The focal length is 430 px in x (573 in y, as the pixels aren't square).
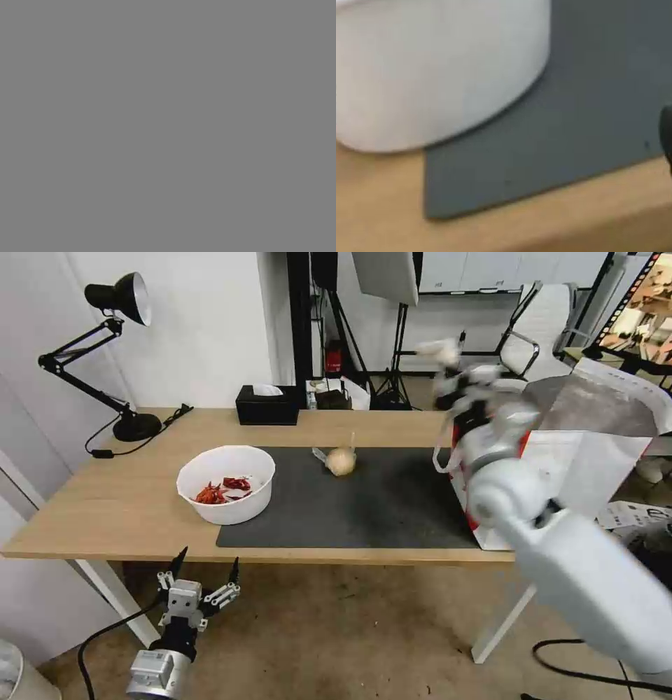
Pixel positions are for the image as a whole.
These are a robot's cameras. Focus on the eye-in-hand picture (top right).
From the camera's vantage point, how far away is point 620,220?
215mm

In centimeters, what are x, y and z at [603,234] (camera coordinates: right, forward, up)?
(4.9, 21.7, -4.1)

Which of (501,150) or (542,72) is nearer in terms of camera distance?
(501,150)

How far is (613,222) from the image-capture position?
215 millimetres

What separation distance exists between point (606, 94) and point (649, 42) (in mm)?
69

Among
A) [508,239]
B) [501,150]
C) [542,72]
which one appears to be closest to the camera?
[508,239]

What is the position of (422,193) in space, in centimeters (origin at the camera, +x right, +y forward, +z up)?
(-5.0, 25.6, -3.1)

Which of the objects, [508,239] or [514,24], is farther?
[514,24]

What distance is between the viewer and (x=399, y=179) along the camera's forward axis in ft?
0.888

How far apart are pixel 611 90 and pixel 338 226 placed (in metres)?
0.188

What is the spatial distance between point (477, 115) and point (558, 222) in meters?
0.089

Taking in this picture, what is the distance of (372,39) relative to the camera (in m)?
0.241

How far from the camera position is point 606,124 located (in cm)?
26.5

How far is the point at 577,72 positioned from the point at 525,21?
59 mm

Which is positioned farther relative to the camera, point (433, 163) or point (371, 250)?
point (433, 163)

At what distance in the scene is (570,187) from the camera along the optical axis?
23.3cm

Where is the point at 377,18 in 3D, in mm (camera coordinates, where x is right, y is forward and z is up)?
(-72, 234, 46)

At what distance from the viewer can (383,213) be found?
0.249 meters

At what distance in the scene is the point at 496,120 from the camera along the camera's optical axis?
11.54 inches

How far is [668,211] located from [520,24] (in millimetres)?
125

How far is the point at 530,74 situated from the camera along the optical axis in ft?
1.009

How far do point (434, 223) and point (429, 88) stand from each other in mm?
65

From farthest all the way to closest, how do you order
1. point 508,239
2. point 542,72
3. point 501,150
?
1. point 542,72
2. point 501,150
3. point 508,239
